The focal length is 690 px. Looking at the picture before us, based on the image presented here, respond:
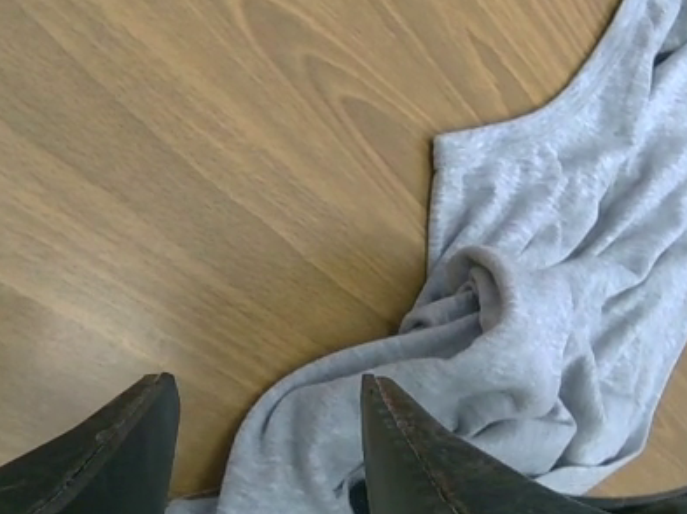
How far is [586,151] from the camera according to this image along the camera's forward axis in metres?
0.39

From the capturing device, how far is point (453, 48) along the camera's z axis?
0.33 m

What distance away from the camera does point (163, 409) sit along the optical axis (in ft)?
0.43

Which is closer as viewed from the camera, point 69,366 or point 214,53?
point 69,366

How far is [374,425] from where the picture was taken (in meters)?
0.12

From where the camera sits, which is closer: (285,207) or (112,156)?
(112,156)

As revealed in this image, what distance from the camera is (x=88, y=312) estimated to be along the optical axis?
0.22m

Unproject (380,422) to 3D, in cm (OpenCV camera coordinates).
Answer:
(0.6, 2.9, 11.7)

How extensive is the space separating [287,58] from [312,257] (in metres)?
0.08

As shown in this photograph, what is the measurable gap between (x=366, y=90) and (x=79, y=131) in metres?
0.13

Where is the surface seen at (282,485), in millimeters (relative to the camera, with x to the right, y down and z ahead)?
(-22, 83, 242)

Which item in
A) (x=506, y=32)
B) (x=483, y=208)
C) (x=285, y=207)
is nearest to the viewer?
(x=285, y=207)

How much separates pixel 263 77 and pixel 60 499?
0.21 meters

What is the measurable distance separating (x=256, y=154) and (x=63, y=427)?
0.392 feet

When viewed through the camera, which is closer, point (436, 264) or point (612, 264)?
point (436, 264)

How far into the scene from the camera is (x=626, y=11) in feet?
1.37

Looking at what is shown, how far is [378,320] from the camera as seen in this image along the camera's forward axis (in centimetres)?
30.3

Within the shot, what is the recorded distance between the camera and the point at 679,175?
16.97 inches

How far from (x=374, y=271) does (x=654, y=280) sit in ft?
0.72

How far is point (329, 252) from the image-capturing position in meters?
0.28

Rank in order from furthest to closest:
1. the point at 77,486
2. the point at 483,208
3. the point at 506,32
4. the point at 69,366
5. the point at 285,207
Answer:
1. the point at 506,32
2. the point at 483,208
3. the point at 285,207
4. the point at 69,366
5. the point at 77,486

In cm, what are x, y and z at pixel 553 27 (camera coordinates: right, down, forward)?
(11.1, -12.2, 38.3)

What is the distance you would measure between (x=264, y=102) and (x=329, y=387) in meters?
0.11
